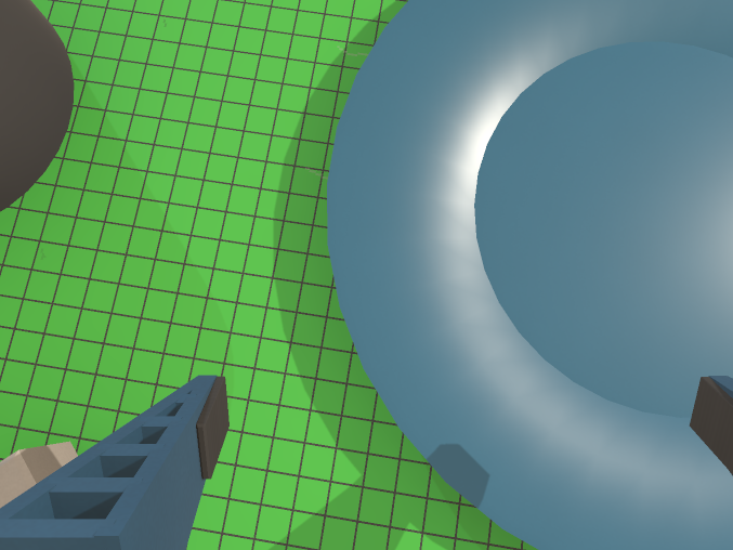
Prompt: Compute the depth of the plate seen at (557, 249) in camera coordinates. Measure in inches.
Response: 7.0 inches

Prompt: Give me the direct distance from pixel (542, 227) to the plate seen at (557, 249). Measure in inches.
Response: 0.3 inches

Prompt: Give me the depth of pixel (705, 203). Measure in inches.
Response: 7.1 inches

